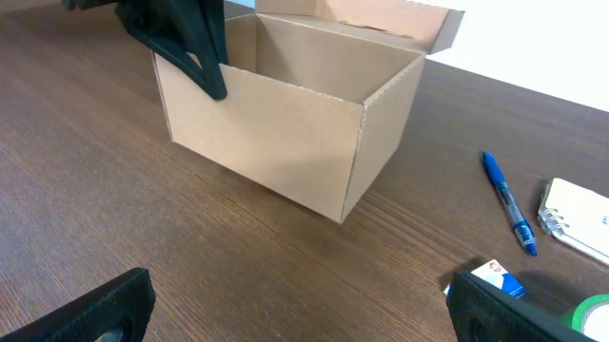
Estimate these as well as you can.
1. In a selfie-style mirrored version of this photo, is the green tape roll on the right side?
No
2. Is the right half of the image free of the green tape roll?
No
